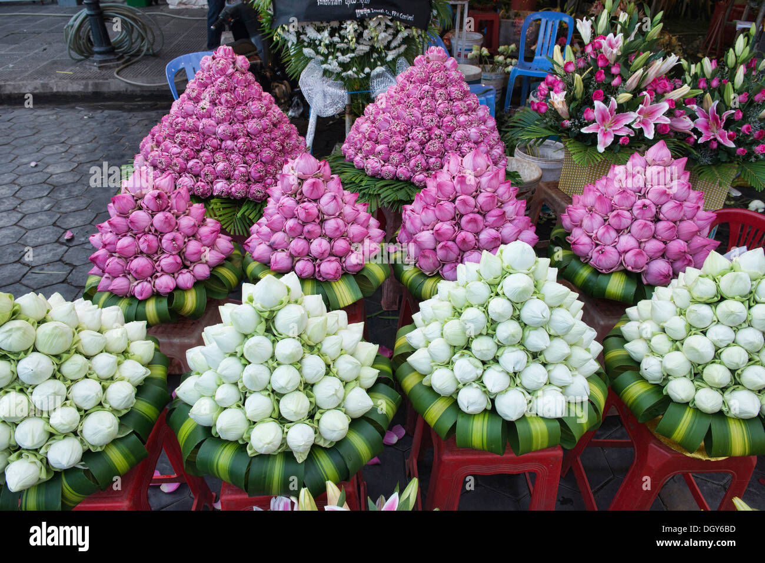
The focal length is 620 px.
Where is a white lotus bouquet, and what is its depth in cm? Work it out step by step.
Position in the image: (280, 372)
Edge pixels: (178, 389), (373, 358)
Span in the image = √((373 - 178)² + (389 - 358)²) = 197 px
True span ≈ 39.4 cm
Depth = focal length · true span / span in the image = 620 · 39.4 / 197 = 124.0 cm
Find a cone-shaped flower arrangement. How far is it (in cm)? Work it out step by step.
Position in the image: (222, 133)
Edge pixels: (136, 167), (275, 106)
Span in the image = √((275 - 136)² + (167 - 106)²) = 152 px
True span ≈ 47.0 cm
Depth = focal length · true span / span in the image = 620 · 47.0 / 152 = 191.7 cm
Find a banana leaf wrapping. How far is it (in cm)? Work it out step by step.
Position in the image: (285, 462)
Edge pixels: (183, 464), (383, 432)
Span in the image = √((383 - 183)² + (464 - 432)²) = 203 px
True span ≈ 40.6 cm
Depth = focal length · true span / span in the image = 620 · 40.6 / 203 = 124.0 cm
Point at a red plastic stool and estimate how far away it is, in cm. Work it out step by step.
Position in the image: (672, 466)
Edge pixels: (629, 467), (750, 478)
Span in the image = √((750 - 629)² + (478 - 467)²) = 121 px
True span ≈ 28.0 cm
Depth = focal length · true span / span in the image = 620 · 28.0 / 121 = 143.5 cm
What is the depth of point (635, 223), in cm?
157.9
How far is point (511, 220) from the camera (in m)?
1.64
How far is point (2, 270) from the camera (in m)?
2.80
